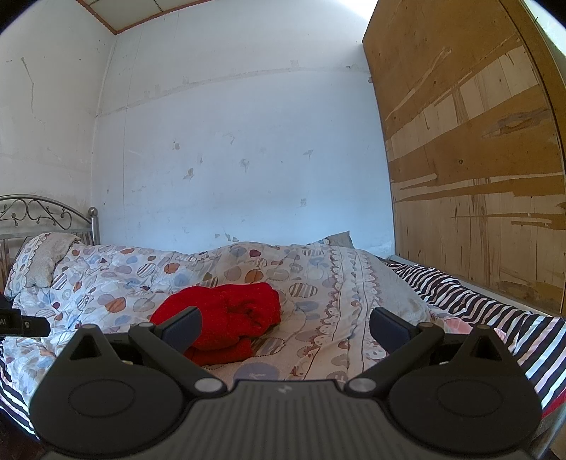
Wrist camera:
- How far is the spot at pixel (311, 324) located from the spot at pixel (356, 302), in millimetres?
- 131 mm
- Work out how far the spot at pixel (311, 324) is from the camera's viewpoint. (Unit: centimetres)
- 53.6 cm
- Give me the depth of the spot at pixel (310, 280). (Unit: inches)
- 31.3 in
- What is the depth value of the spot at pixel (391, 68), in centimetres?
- 126.1 cm
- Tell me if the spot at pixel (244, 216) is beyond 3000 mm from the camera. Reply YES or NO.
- NO
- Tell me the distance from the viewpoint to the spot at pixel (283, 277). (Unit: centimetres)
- 81.1 cm
